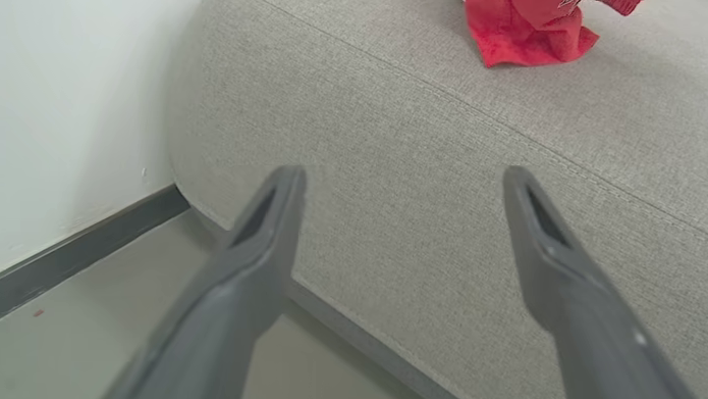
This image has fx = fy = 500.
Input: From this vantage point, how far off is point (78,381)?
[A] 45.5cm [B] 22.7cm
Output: [A]
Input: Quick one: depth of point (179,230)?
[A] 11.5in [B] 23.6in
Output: [B]
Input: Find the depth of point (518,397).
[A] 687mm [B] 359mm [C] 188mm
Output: [B]
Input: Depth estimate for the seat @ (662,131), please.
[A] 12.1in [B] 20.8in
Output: [A]
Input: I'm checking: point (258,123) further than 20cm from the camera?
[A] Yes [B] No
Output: [A]
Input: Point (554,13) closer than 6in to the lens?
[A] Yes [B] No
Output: [B]
